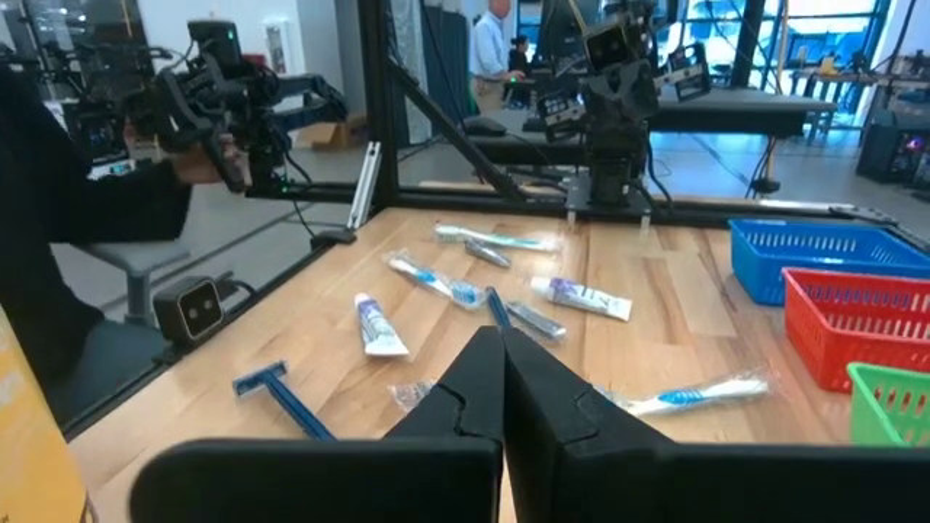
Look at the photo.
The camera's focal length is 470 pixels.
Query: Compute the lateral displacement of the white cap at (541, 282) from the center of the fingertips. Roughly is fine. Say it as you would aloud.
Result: Seventy-eight millimetres right.
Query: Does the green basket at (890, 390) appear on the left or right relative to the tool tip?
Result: Right.
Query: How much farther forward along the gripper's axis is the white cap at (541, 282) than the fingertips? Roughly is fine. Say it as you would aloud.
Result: Three hundred ninety-one millimetres.
